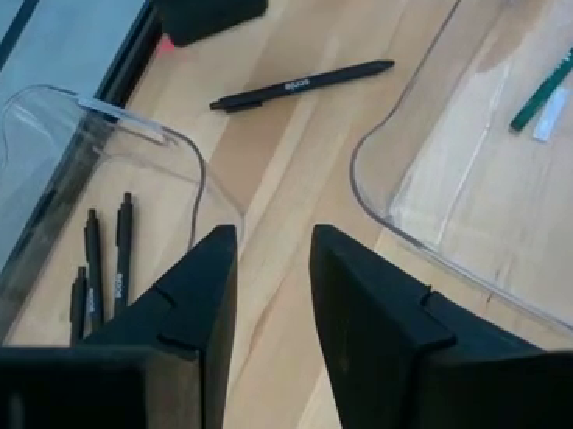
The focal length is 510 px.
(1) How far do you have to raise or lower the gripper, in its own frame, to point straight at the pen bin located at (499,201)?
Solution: down by 2.9 inches
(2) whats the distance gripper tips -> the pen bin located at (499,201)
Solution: 10.6 inches
